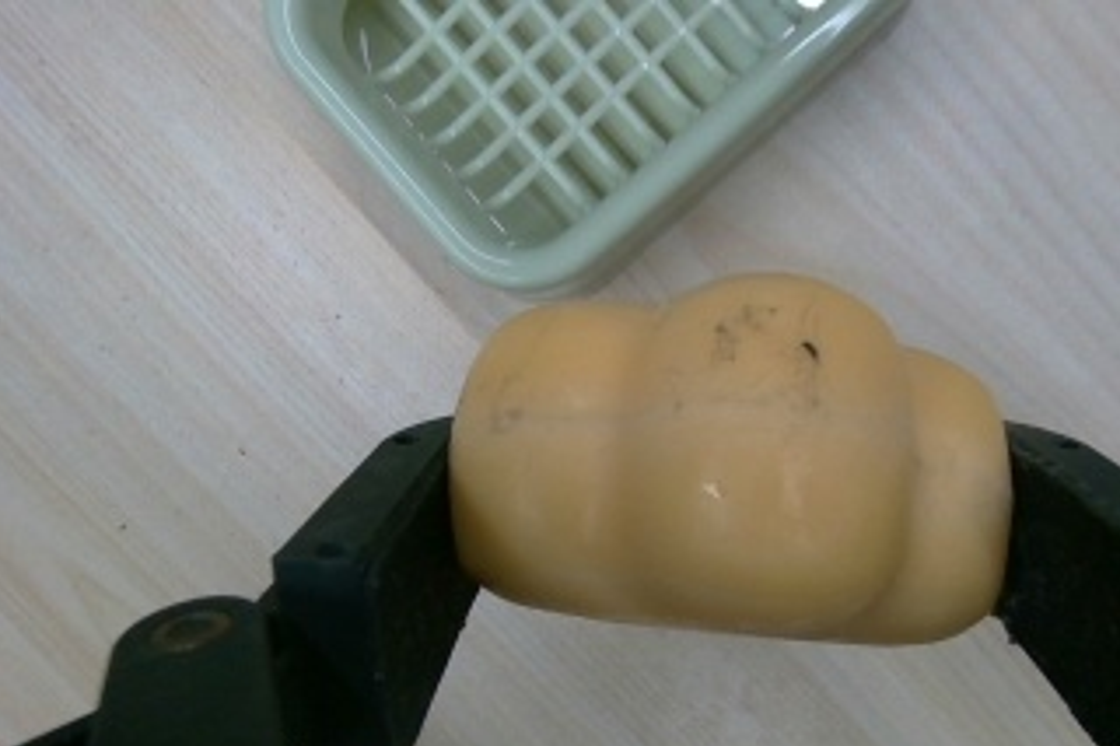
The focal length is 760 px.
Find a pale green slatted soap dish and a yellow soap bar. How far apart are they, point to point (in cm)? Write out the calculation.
Pale green slatted soap dish: pixel (547, 113), depth ≈ 16.8 cm
Yellow soap bar: pixel (733, 464), depth ≈ 6.9 cm
Gap across the image ≈ 7.8 cm
Depth gap = 16.8 − 6.9 = 9.9 cm
Distance = √(gap across the image² + depth gap²) = √(7.8² + 9.9²) = 12.6 cm
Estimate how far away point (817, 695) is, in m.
0.19
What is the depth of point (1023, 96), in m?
0.17
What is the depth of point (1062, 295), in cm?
17.4
